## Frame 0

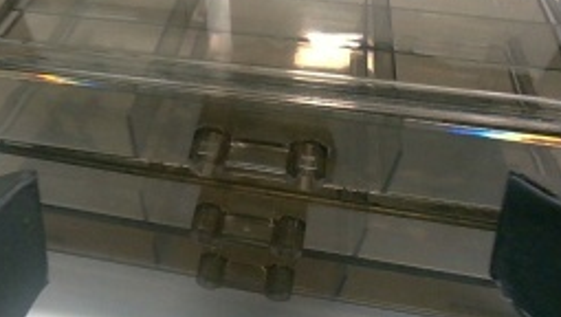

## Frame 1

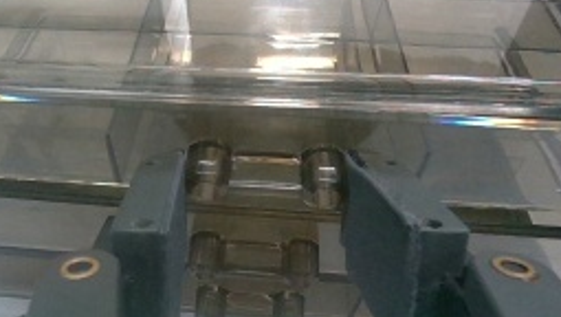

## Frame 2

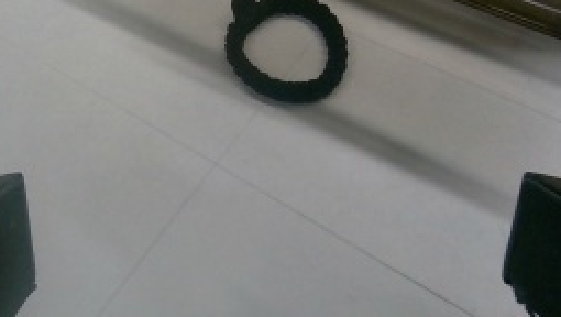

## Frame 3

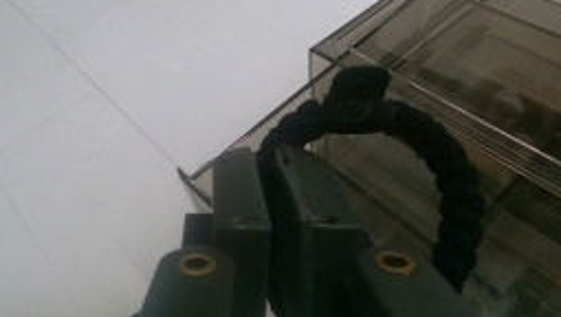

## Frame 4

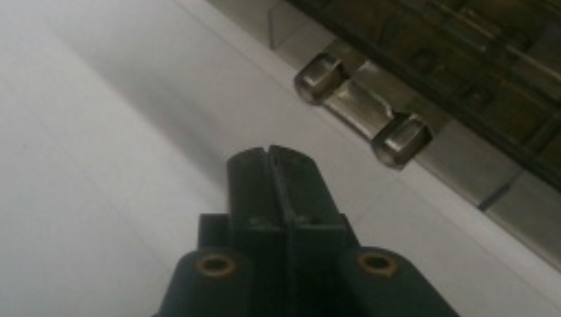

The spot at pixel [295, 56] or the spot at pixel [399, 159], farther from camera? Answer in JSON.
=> {"result": "spot at pixel [295, 56]"}
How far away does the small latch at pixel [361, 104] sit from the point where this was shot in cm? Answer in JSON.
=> {"result_cm": 12}
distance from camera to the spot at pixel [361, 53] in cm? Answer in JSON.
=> {"result_cm": 11}
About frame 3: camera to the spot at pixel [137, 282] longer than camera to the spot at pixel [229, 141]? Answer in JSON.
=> {"result": false}
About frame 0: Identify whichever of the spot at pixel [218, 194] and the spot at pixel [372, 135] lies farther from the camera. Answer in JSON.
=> {"result": "spot at pixel [218, 194]"}
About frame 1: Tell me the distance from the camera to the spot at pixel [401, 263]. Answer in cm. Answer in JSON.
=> {"result_cm": 8}
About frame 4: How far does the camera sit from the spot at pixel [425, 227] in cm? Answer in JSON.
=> {"result_cm": 19}
